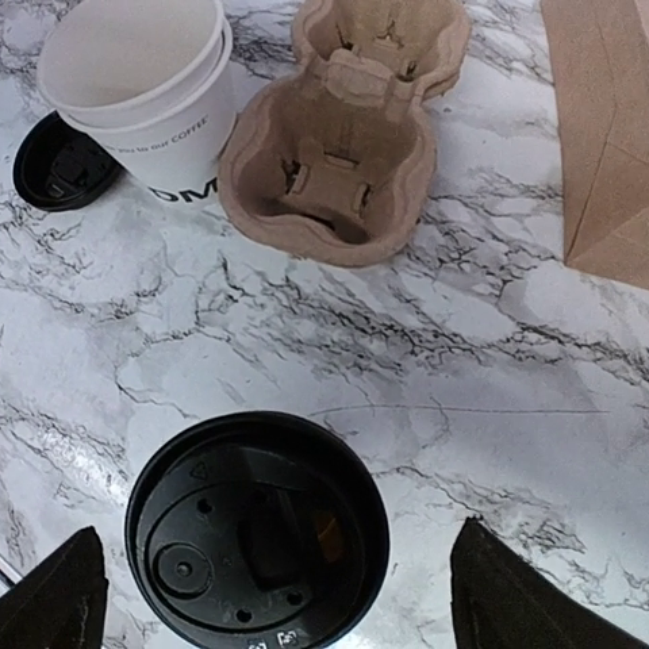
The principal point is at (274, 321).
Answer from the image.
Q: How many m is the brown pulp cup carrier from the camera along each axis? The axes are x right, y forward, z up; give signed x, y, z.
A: (0.033, 0.267, 0.094)
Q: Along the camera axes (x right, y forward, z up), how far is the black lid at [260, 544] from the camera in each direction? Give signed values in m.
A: (-0.004, 0.129, -0.067)
